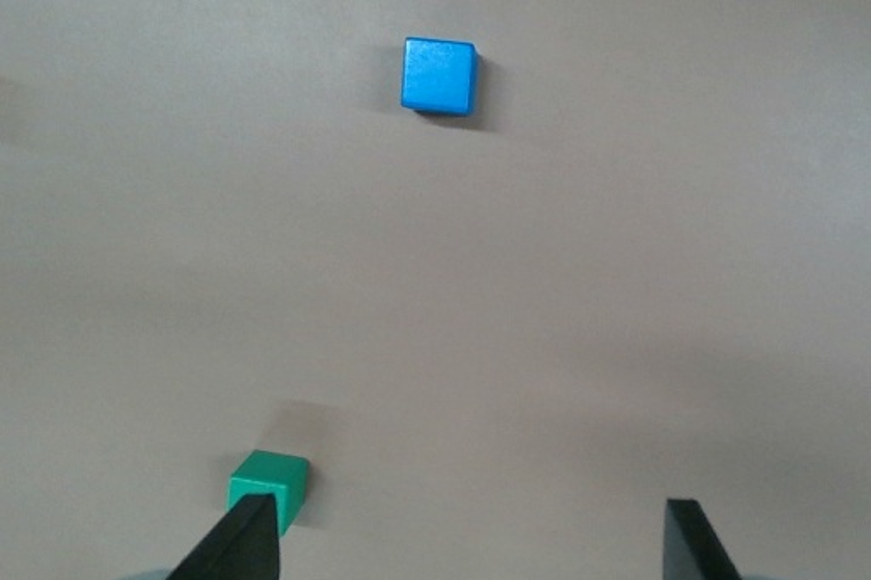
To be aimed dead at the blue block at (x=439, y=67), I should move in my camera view up.
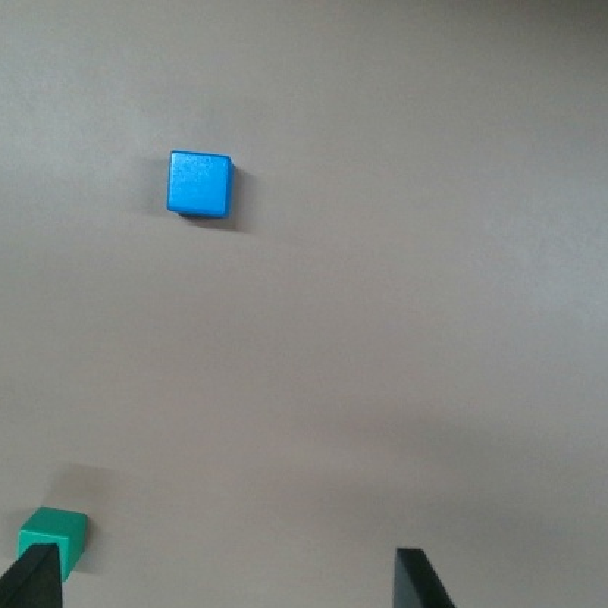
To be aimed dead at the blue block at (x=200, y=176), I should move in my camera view up.
